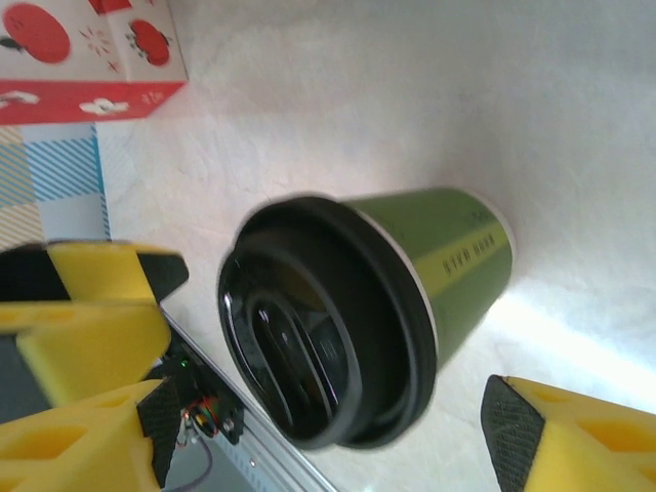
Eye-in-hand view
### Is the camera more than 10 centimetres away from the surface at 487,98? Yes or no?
Yes

